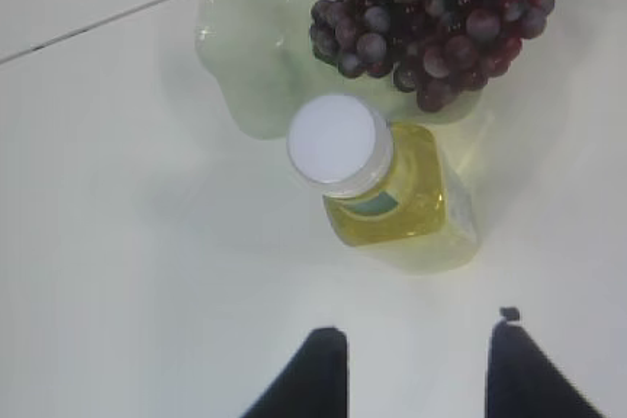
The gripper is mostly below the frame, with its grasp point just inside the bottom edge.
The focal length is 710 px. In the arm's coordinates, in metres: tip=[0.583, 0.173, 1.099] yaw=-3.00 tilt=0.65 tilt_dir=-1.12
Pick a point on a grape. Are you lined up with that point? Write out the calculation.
Grape: at (484, 26)
Where the gripper would land if lowered straight down: (535, 379)
Error right in the picture ≈ -0.016 m
Error up in the picture ≈ 0.188 m
Picture right, in the arm's axes = (cos(yaw), sin(yaw)) = (cos(-3.00), sin(-3.00)) = (-0.990, -0.141)
Picture up, in the arm's axes = (-sin(yaw), cos(yaw)) = (0.141, -0.990)
Move = error right × picture right + error up × picture up = -0.016 × (-0.990, -0.141) + 0.188 × (0.141, -0.990) = (0.042, -0.184) m
Goal = tip + move = (0.583, 0.173) + (0.042, -0.184) = (0.625, -0.011) m
Length of the move = √(0.042² + (-0.184)²) = 0.189 m
Lined up (within 0.02 m)? 0.189 ≥ 0.02, so no
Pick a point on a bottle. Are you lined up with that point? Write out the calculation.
Bottle: at (396, 205)
Where the gripper would land if lowered straight down: (535, 379)
Error right in the picture ≈ -0.052 m
Error up in the picture ≈ 0.078 m
Picture right, in the arm's axes = (cos(yaw), sin(yaw)) = (cos(-3.00), sin(-3.00)) = (-0.990, -0.141)
Picture up, in the arm's axes = (-sin(yaw), cos(yaw)) = (0.141, -0.990)
Move = error right × picture right + error up × picture up = -0.052 × (-0.990, -0.141) + 0.078 × (0.141, -0.990) = (0.062, -0.070) m
Goal = tip + move = (0.583, 0.173) + (0.062, -0.070) = (0.645, 0.103) m
Length of the move = √(0.062² + (-0.070)²) = 0.094 m
Lined up (within 0.02 m)? 0.094 ≥ 0.02, so no
